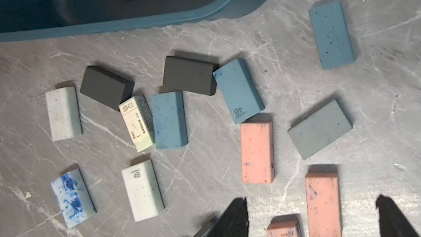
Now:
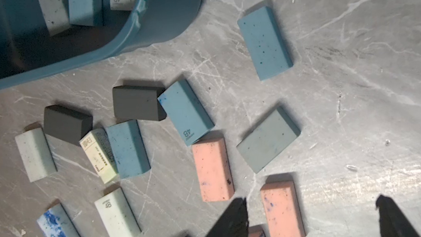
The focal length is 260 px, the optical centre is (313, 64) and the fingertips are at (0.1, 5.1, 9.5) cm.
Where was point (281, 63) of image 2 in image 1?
[347, 56]
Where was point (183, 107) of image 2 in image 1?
[238, 85]
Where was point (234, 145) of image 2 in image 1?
[282, 130]
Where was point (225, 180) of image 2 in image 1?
[269, 163]
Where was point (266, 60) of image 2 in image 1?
[333, 50]
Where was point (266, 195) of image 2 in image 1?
[311, 182]
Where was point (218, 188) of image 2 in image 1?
[262, 170]
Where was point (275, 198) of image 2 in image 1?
[320, 187]
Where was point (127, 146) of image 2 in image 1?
[171, 116]
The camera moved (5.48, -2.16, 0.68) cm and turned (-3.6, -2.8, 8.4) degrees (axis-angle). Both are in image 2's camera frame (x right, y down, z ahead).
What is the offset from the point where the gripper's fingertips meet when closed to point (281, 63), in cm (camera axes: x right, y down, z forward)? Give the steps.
Match in image 1: (347, 56)
Lens distortion: small
With the camera's turn undone = (347, 56) rotated by (3.6, 2.8, -8.4) degrees = (357, 34)
Parallax in x = 357 - 281 = 76 px
Pixels from centre = 357 - 313 = 44 px
Depth = (focal length · move right - pixels from centre · move ahead) / parallax = (260 · 5.48 - 44 · 0.68) / 76 = (1424.8 - 29.92) / 76 = 1394.88 / 76 = 18.4 cm
Right of the camera = (x - centre x) · depth / focal length = (281 - 313) · 18.4 / 260 = -2.3 cm
Down from the camera = (y - centre y) · depth / focal length = (63 - 64) · 18.4 / 260 = -0.1 cm
From the fingertips = (right, down, depth) - fingertips = (-2.3, -0.1, 18.4) - (0.1, 5.1, 9.5) = (-2.4, -5.2, 8.9) cm
Would the fingertips close on that exact spot? no
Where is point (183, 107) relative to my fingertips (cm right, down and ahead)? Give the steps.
Match in image 1: (238, 85)
Lens distortion: small
With the camera's turn undone = (238, 85) rotated by (3.6, 2.8, -8.4) degrees = (254, 78)
Parallax in x = 254 - 183 = 71 px
Pixels from centre = 254 - 313 = -59 px
Depth = (focal length · move right - pixels from centre · move ahead) / parallax = (260 · 5.48 - (-59) · 0.68) / 71 = (1424.8 - (-40.12)) / 71 = 1464.92 / 71 = 20.6 cm
Right of the camera ≈ -10.3 cm
Down from the camera ≈ 3.1 cm
From the fingertips = (right, down, depth) - fingertips = (-10.3, 3.1, 20.6) - (0.1, 5.1, 9.5) = (-10.4, -2.0, 11.1) cm
Would the fingertips close on that exact spot? no
